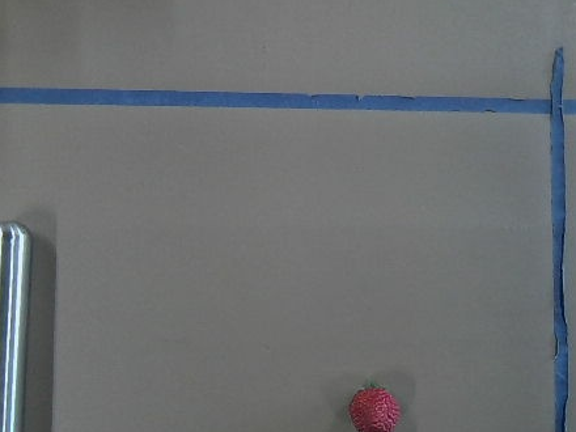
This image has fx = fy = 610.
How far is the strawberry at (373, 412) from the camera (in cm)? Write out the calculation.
Actual span: about 3.0 cm
Edges: (355, 394), (391, 430)
Apparent span = sqrt((391 - 355)^2 + (430 - 394)^2) = 51 px
Depth = focal length * actual span / apparent span = 610 * 3.0 / 51 = 35.9 cm
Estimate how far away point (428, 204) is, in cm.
39.7
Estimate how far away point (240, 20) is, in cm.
38.6
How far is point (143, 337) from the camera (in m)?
0.38
